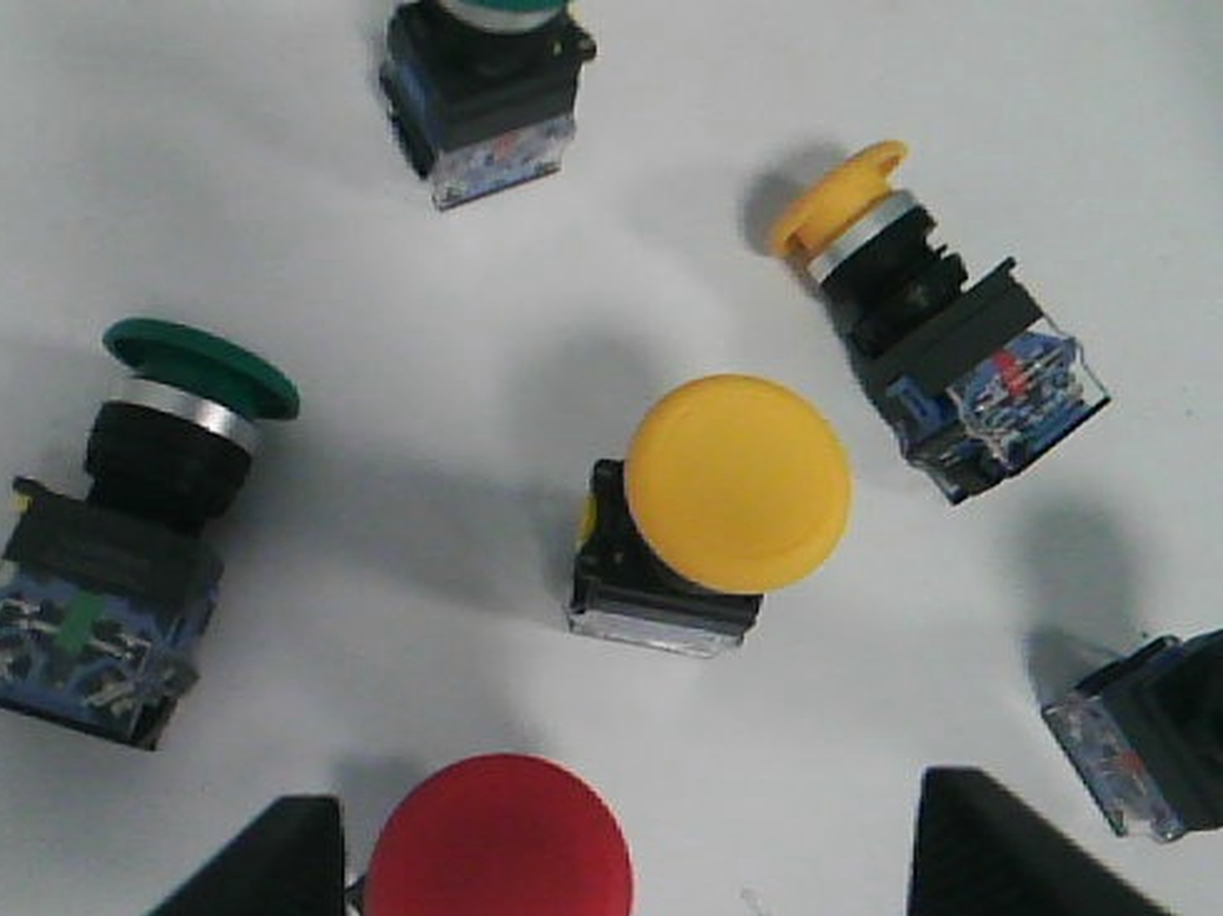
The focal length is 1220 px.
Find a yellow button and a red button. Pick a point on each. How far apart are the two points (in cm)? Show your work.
Yellow button: at (740, 485), depth ≈ 20.1 cm
Red button: at (500, 867), depth ≈ 18.2 cm
Offset across the image ≈ 6.8 cm
Depth offset = 20.1 - 18.2 = 1.9 cm
Straight-line distance = √(offset across the image² + depth offset²) = √(6.8² + 1.9²) = 7.1 cm
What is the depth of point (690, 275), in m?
0.293
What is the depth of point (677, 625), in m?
0.243
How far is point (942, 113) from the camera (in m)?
0.321
